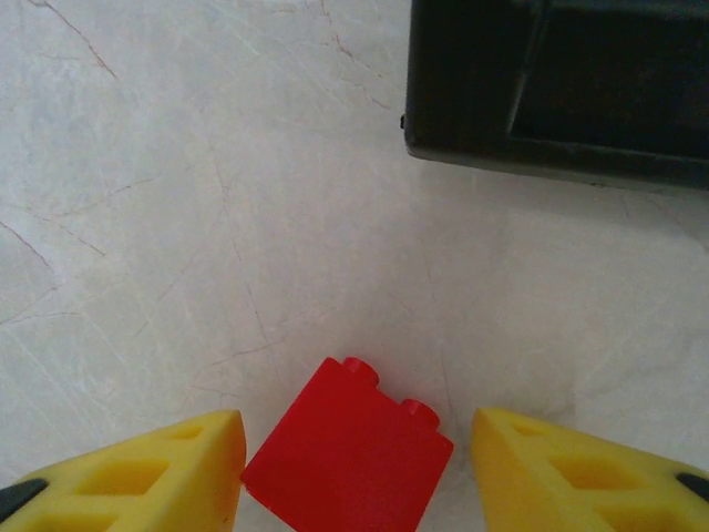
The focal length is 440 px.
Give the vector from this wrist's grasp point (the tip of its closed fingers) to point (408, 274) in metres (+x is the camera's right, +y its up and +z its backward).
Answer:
(0.012, 0.034, -0.006)

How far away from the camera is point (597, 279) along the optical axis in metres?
0.091

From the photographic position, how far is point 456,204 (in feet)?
0.315

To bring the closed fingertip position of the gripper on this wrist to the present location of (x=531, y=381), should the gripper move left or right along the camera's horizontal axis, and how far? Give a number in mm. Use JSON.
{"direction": "right", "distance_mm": 38}

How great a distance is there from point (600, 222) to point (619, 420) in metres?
0.042

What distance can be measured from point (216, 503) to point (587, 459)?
0.207 feet

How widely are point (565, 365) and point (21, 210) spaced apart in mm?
144

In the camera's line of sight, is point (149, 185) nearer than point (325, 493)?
No

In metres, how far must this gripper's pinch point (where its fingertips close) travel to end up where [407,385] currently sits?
0.016

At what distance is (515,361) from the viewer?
95 mm

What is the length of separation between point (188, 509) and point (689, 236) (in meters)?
0.105

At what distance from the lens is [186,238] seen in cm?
10.9

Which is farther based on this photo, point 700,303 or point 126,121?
point 126,121

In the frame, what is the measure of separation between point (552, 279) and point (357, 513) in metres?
0.062

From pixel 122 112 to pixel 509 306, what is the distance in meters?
0.106

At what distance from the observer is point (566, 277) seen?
0.092m

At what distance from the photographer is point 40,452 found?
0.400 ft

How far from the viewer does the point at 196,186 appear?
10.8cm

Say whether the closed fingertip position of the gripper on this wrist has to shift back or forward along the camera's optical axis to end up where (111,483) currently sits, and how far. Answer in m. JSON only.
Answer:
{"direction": "back", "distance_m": 0.023}

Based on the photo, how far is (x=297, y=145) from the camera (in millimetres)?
103

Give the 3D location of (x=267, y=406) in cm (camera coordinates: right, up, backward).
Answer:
(-2.0, -3.4, -10.8)

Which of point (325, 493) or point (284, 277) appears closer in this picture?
point (325, 493)

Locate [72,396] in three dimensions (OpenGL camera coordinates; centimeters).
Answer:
(-7.6, -3.5, -11.9)

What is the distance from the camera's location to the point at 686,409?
8.9 centimetres

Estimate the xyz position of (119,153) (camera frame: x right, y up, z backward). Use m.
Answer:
(-0.060, 0.030, -0.112)
